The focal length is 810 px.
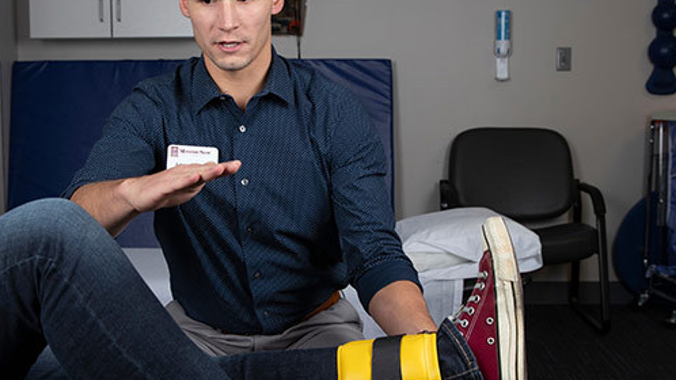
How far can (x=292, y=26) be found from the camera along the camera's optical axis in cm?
397

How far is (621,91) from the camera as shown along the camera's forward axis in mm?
4128

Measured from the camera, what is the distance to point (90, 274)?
1.14 m

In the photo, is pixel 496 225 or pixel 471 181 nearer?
pixel 496 225

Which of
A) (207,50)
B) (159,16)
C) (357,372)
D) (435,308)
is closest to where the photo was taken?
(357,372)

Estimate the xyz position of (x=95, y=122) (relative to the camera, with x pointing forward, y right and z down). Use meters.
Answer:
(3.82, -1.17, -0.32)

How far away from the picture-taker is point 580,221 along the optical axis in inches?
156

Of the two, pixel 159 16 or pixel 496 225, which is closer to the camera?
pixel 496 225

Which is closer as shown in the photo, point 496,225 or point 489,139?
point 496,225

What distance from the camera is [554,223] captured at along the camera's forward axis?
4167 mm

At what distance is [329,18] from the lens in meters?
4.02

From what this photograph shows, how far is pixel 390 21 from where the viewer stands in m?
4.05

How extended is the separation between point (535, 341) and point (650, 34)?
167 centimetres

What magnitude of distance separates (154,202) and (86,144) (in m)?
2.66

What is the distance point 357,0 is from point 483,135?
0.91 m

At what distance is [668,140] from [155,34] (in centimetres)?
243

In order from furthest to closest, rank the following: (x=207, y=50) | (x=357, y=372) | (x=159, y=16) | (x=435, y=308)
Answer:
1. (x=159, y=16)
2. (x=435, y=308)
3. (x=207, y=50)
4. (x=357, y=372)

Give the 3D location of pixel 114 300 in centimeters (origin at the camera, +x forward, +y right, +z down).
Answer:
(114, -32, 16)

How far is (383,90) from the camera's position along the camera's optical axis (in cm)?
398

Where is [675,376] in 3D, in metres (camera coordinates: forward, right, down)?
(3.11, 1.25, 0.69)

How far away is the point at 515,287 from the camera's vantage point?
1.37 m

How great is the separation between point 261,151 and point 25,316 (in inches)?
27.6

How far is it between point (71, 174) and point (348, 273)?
97.1 inches
